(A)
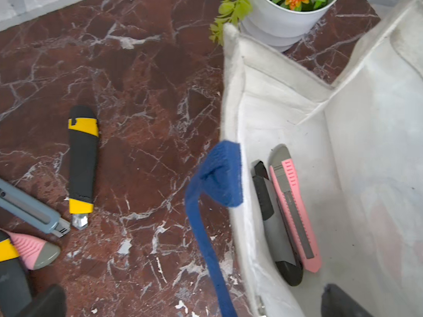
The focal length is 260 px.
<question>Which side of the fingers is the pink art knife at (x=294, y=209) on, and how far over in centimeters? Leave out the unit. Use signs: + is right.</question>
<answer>+13.7</answer>
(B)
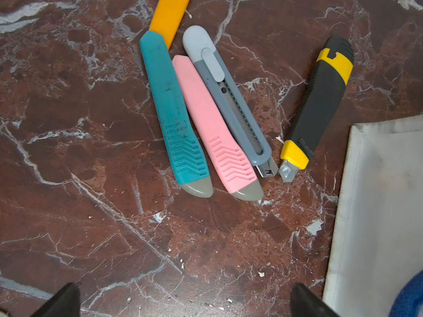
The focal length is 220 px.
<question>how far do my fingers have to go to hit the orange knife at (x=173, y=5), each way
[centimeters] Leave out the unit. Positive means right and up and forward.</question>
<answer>(-1.4, +12.9, +20.4)</answer>
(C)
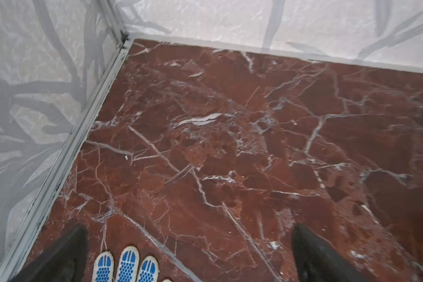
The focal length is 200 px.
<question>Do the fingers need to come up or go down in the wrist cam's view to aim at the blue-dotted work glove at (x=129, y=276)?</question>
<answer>down</answer>
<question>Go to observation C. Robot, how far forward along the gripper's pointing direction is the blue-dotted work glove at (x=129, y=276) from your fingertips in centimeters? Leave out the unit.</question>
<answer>10.3</answer>
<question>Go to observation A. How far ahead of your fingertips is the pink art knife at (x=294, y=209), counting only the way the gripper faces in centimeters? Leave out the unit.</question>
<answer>22.5</answer>
